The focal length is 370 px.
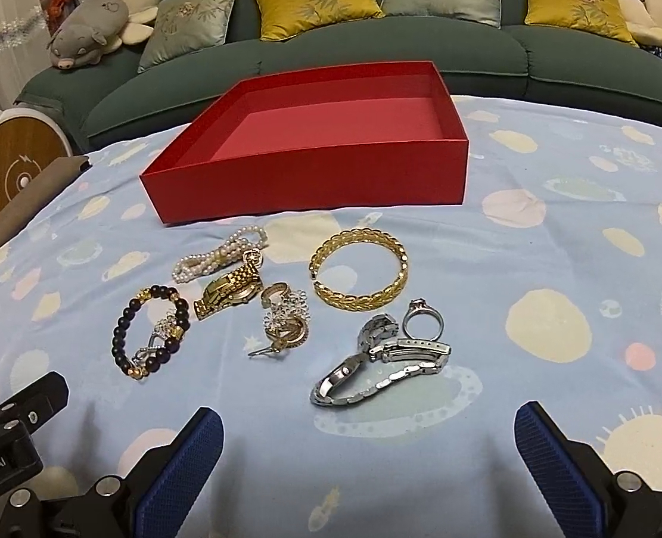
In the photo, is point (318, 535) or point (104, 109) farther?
point (104, 109)

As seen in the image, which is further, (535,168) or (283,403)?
(535,168)

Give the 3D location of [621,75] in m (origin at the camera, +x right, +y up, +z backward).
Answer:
(0.751, 0.549, -0.649)

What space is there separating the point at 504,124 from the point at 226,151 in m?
0.290

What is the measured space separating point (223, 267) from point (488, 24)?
4.027 ft

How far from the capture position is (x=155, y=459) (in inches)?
3.10

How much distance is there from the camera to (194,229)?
0.269 metres

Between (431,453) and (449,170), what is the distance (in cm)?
16.8

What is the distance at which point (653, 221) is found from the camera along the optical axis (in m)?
0.199

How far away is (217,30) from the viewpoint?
110.0 centimetres

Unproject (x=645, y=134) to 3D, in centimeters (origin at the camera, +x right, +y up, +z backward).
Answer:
(37.7, 17.9, -30.5)

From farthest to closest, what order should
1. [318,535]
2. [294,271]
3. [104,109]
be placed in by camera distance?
[104,109]
[294,271]
[318,535]

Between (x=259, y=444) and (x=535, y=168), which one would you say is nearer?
(x=259, y=444)

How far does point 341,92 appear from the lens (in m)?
0.412

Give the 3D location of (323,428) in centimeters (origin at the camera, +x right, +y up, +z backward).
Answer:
(-0.4, -6.7, -14.6)

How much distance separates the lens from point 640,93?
64.2 centimetres

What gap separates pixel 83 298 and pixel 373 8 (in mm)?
1248

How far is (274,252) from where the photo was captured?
0.770 ft

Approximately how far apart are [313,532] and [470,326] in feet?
0.391

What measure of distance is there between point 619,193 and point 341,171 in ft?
0.743

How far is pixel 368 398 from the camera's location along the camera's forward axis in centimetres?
15.3

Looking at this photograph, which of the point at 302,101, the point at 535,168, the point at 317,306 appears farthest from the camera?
the point at 302,101

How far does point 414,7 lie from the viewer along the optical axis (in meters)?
0.999
